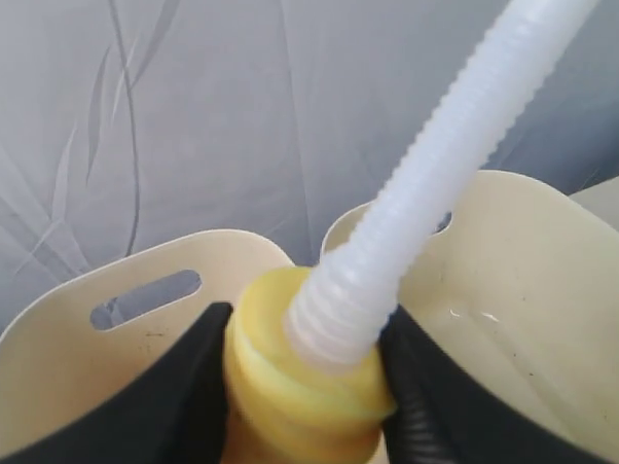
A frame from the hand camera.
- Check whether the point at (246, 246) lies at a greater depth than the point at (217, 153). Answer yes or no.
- No
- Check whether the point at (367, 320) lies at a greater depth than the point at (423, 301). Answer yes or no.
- No
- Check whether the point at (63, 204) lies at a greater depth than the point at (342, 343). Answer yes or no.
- Yes
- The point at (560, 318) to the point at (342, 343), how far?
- Around 13.7 inches.
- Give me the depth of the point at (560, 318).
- Approximately 15.3 inches.
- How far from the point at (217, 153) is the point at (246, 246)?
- Roughly 7.3 inches in a straight line.
